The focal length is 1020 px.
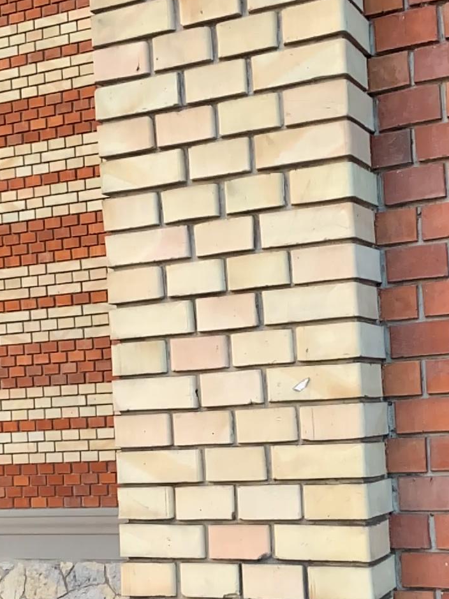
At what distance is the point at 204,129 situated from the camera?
189 cm

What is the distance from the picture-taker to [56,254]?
204 cm

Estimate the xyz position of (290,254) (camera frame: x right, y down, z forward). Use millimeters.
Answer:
(116, -79, 1785)

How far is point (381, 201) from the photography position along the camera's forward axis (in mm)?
1861

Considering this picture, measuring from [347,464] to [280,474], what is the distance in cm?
12

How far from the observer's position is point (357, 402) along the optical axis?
177 cm

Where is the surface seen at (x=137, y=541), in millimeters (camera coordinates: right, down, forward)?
(-163, 451, 1887)

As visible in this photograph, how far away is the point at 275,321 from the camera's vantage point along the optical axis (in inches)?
70.6

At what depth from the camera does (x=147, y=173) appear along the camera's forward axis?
1.93m

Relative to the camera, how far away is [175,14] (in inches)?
76.0

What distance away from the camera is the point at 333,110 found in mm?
1776

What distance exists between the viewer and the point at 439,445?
1.77m

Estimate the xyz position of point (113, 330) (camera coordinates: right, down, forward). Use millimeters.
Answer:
(-210, 60, 1948)
